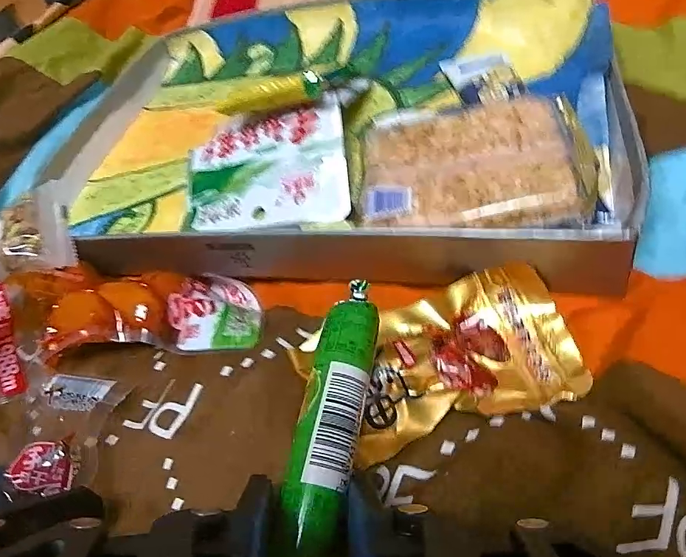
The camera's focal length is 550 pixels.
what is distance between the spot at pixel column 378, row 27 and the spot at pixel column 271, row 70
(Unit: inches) 3.4 in
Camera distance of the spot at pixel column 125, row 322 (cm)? 22.7 cm
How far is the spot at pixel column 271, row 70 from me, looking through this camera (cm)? 39.9 cm
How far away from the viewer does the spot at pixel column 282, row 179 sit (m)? 0.284 m
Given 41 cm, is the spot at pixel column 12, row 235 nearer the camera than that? yes
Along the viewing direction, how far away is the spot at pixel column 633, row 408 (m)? 0.149 m
